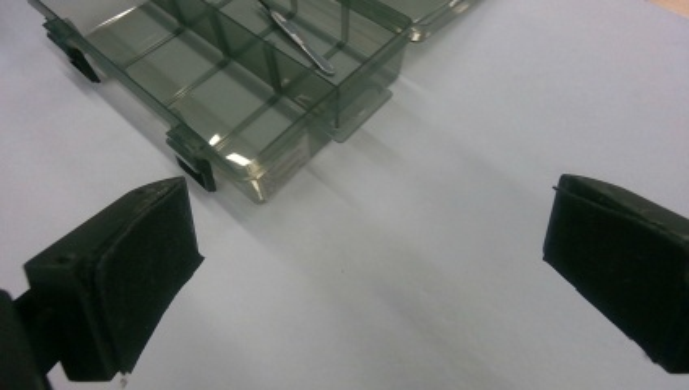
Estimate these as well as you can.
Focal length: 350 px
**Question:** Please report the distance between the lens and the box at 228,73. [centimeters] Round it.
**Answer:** 23 cm

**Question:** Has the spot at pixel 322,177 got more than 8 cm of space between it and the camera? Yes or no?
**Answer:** yes

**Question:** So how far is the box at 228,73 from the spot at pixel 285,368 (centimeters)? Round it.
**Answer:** 18 cm

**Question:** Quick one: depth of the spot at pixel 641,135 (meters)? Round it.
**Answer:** 0.21 m

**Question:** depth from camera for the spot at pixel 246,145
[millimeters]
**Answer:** 206 mm

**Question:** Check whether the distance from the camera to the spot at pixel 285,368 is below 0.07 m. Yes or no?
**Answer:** no

